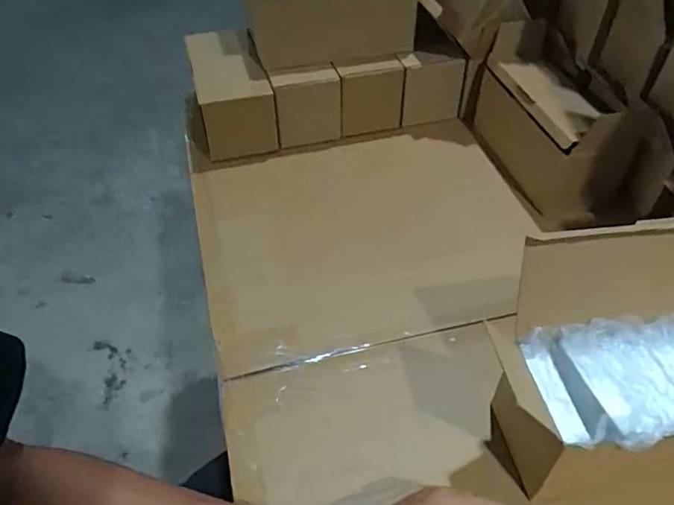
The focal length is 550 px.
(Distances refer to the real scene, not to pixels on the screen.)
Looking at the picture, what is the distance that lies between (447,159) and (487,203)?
0.099 metres

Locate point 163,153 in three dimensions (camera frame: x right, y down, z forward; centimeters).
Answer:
(-60.2, -34.6, 190.1)

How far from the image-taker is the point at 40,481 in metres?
0.375

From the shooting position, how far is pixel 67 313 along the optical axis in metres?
1.487

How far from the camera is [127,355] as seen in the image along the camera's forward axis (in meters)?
1.367

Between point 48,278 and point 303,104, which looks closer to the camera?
point 303,104

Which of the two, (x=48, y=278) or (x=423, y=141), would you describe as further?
(x=48, y=278)

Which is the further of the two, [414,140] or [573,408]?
[414,140]

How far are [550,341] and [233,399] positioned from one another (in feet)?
0.922

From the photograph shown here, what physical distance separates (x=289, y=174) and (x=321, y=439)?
361mm

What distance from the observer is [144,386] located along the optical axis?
131.5cm

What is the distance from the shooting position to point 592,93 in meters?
0.707

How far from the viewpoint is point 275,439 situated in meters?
0.483

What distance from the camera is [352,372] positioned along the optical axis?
52.1 centimetres

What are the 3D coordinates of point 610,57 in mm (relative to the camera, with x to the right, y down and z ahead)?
(340, -242, 680)

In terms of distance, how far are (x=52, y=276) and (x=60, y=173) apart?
43.1 centimetres

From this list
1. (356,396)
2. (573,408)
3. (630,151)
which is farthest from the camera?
(630,151)

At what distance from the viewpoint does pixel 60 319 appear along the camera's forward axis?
1.472 meters

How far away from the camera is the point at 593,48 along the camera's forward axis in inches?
28.46

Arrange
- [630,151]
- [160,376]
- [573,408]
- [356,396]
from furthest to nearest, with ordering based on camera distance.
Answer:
[160,376] → [630,151] → [356,396] → [573,408]

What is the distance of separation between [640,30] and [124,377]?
124.2 cm

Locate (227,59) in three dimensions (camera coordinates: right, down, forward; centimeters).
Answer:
(-15.2, -26.8, 75.7)

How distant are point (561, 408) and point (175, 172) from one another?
5.649 ft
